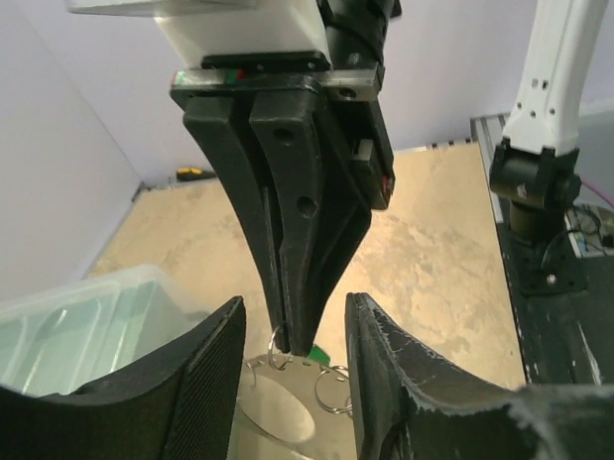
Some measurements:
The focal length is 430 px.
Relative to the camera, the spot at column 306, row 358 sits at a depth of 21.0 cm.
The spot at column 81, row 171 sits 85.2 cm from the camera.
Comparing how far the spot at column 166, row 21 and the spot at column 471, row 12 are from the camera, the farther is the spot at column 471, row 12.
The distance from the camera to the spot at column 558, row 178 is 43.5 cm.
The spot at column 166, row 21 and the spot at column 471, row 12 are 64.0 cm apart.
